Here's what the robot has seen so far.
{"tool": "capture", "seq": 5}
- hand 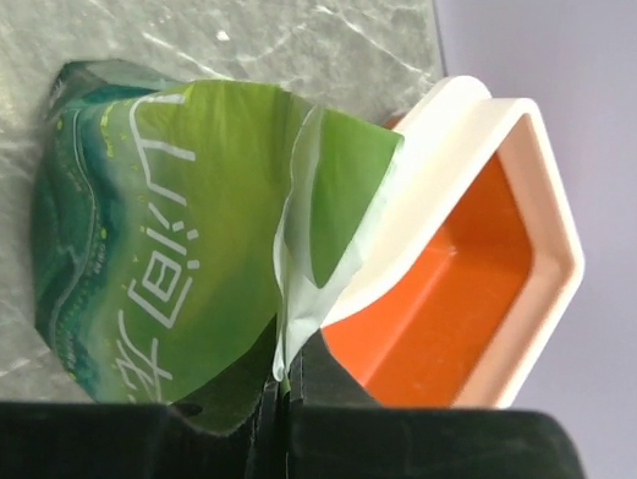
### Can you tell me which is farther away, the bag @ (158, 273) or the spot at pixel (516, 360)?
I'd go with the spot at pixel (516, 360).

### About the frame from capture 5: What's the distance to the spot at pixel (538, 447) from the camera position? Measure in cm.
About 3.2 cm from the camera.

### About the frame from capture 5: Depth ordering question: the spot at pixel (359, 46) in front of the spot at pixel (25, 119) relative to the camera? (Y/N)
N

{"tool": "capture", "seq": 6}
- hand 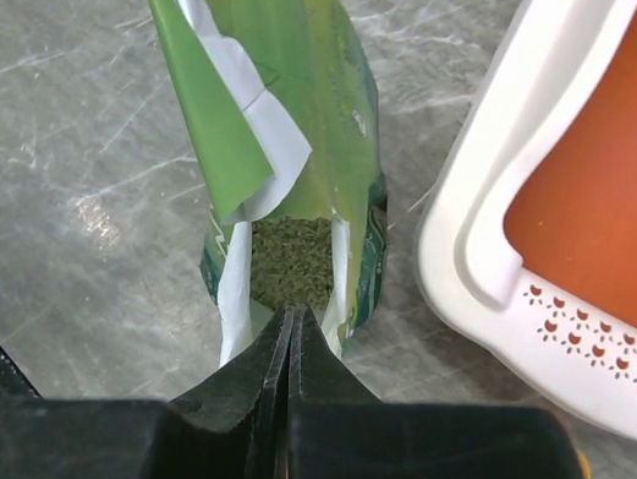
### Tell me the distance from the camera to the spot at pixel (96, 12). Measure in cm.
42.4 cm or so.

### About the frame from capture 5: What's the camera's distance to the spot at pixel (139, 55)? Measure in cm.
It's roughly 37.1 cm from the lens.

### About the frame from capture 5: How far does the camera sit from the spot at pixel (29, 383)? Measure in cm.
The depth is 34.9 cm.

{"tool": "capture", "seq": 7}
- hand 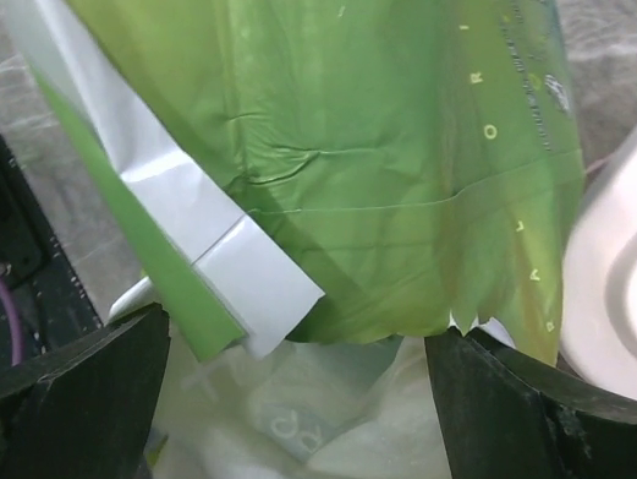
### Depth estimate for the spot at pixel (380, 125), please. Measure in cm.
The camera is 10.5 cm from the spot at pixel (380, 125).

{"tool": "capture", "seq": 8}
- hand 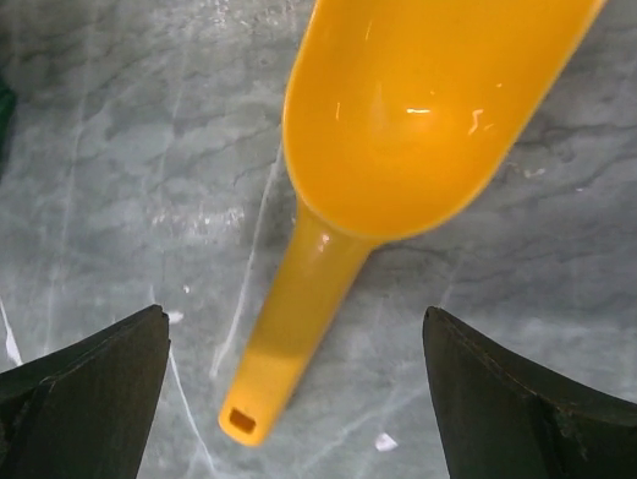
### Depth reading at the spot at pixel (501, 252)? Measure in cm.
Approximately 17.2 cm.

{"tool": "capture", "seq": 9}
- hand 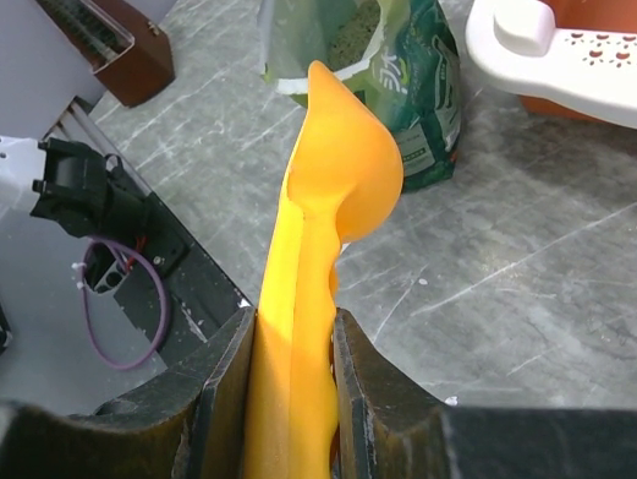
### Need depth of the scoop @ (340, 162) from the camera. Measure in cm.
The camera is 17.8 cm from the scoop @ (340, 162).

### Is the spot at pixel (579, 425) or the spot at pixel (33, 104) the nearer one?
Pretty sure it's the spot at pixel (579, 425).

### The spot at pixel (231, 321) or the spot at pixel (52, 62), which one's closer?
The spot at pixel (231, 321) is closest.

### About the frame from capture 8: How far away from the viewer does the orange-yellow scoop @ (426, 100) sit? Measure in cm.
Close to 13.6 cm.

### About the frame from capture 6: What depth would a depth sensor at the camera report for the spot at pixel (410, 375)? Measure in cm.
Roughly 39.0 cm from the viewpoint.

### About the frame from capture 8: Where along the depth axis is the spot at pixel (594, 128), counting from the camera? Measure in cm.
Somewhere near 15.5 cm.

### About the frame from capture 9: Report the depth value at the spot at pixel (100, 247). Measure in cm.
Looks like 61.9 cm.

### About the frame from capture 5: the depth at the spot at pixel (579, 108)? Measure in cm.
Its depth is about 50.9 cm.

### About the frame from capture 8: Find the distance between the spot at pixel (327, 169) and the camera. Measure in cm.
13.6 cm from the camera.

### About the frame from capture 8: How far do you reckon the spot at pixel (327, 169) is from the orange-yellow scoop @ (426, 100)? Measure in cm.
3.3 cm

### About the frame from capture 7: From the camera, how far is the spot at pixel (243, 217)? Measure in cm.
It's roughly 10.5 cm from the lens.

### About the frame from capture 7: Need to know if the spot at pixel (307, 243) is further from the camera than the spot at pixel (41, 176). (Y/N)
N

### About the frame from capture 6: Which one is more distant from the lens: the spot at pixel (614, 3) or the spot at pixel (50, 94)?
Farther: the spot at pixel (50, 94)

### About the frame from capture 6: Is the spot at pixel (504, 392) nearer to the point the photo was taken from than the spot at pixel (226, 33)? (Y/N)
N

